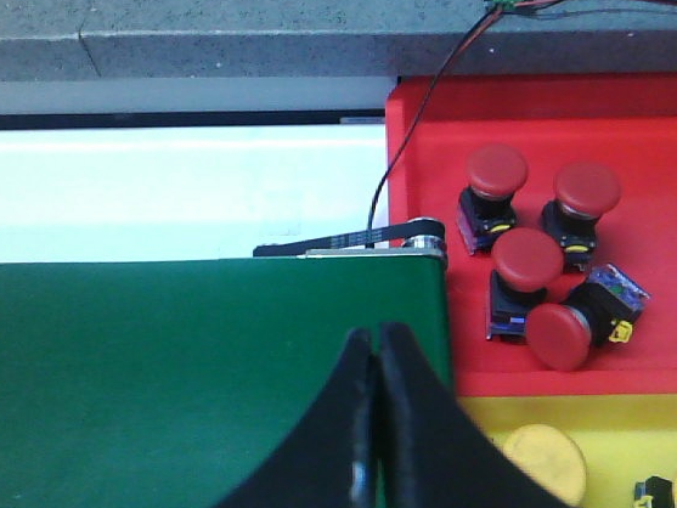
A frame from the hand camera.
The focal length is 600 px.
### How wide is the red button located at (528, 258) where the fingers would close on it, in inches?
about 1.4 inches

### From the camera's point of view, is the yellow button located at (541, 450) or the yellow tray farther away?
the yellow tray

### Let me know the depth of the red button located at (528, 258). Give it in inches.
about 12.8 inches

